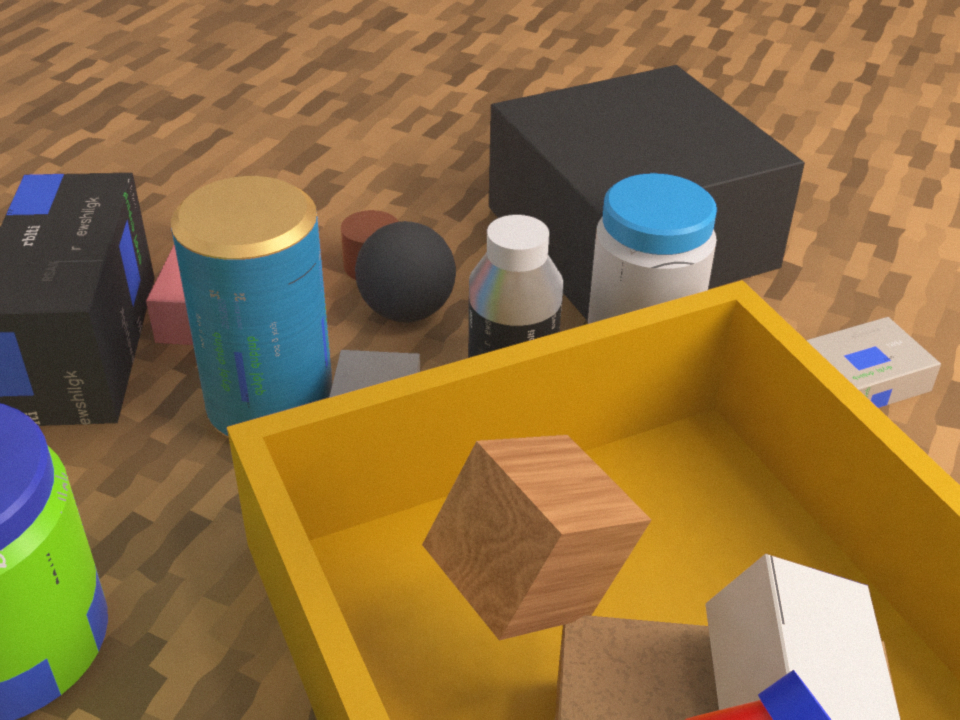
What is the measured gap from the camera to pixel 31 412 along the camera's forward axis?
0.58 metres

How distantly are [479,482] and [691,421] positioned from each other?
20.9cm

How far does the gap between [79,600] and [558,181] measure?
0.34 metres

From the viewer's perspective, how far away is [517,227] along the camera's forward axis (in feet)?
1.84

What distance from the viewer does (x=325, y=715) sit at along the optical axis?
43.3cm

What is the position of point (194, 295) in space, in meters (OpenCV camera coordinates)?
(-0.131, -0.030, 0.526)

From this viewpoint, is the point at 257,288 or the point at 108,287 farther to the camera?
the point at 108,287

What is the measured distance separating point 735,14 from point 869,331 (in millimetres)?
464

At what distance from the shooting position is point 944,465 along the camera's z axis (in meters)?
0.58

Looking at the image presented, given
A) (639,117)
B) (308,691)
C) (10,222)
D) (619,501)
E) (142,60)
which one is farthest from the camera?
(142,60)

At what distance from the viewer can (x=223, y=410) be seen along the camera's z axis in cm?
56.7

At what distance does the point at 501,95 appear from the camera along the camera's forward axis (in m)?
0.87

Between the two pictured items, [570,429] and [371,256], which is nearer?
[570,429]

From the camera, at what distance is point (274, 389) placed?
0.55 meters

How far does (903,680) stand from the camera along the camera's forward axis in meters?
0.48

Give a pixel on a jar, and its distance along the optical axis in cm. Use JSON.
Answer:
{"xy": [651, 244], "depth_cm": 56.2}

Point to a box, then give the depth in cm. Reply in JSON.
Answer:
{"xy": [634, 135], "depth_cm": 67.6}

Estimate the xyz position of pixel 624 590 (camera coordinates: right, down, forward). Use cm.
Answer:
(6.4, 10.2, 51.0)

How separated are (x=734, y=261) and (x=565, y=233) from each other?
106 mm
